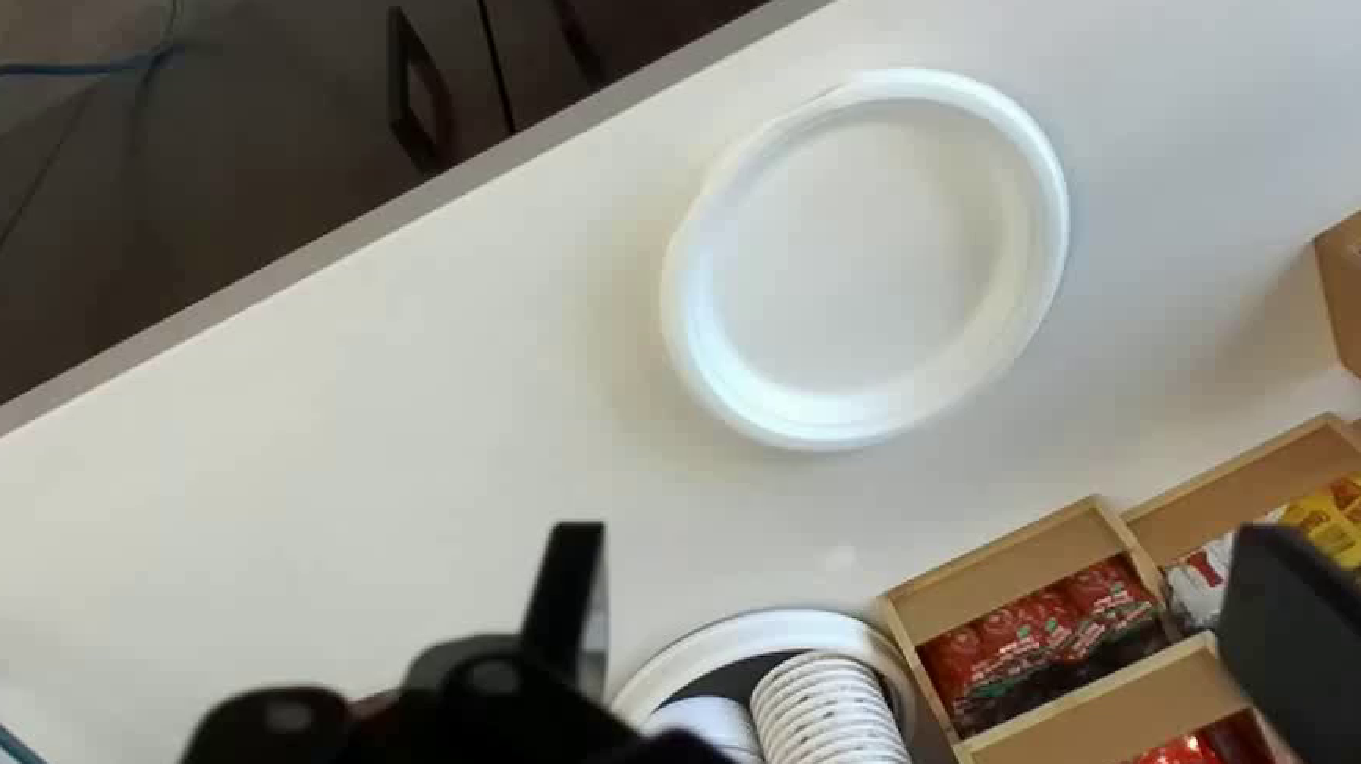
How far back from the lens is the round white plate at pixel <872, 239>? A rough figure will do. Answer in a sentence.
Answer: The round white plate at pixel <872, 239> has a depth from the camera of 61 centimeters.
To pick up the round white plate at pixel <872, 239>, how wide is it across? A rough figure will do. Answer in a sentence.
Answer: The real width of the round white plate at pixel <872, 239> is roughly 22 centimeters.
